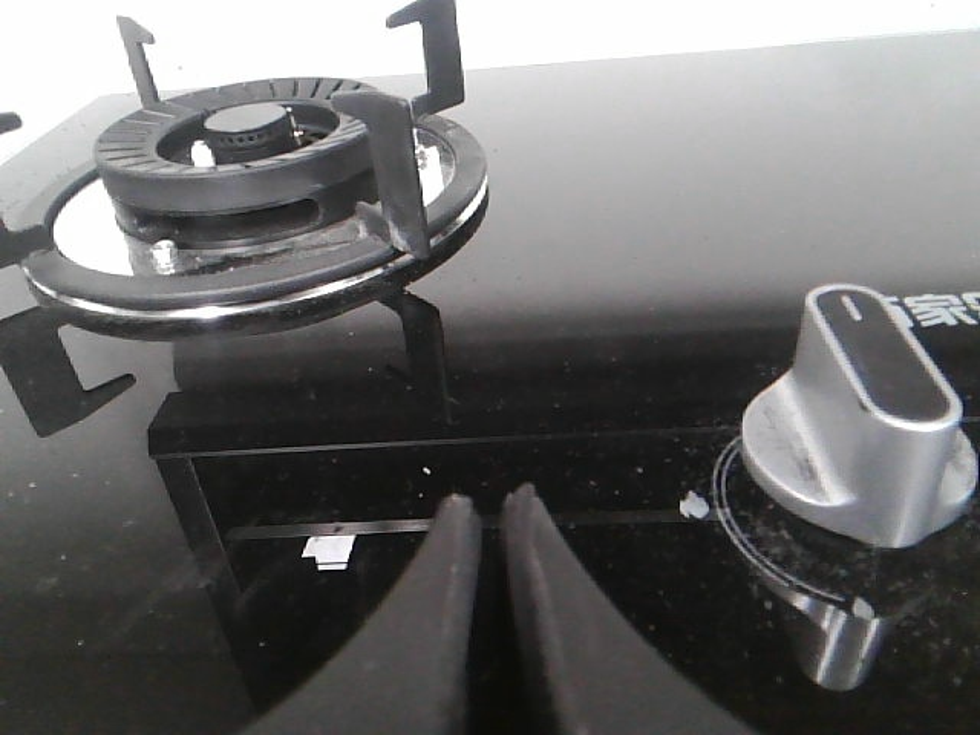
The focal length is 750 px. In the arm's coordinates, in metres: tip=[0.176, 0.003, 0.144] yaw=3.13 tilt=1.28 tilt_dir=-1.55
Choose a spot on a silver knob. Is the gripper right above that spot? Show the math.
Silver knob: at (858, 415)
Where the gripper would land: (498, 668)
Gap right in the picture ≈ 0.066 m
Gap up in the picture ≈ 0.026 m
Picture right, in the arm's axes = (cos(yaw), sin(yaw)) = (cos(3.13), sin(3.13)) = (-1.000, 0.012)
Picture up, in the arm's axes = (-sin(yaw), cos(yaw)) = (-0.012, -1.000)
Move = gap right × picture right + gap up × picture up = 0.066 × (-1.000, 0.012) + 0.026 × (-0.012, -1.000) = (-0.066, -0.025) m
New position = tip + move = (0.176, 0.003) + (-0.066, -0.025) = (0.110, -0.022) m
Length of the move = √((-0.066)² + (-0.025)²) = 0.071 m
Lined up (within 0.02 m)? 0.071 ≥ 0.02, so no
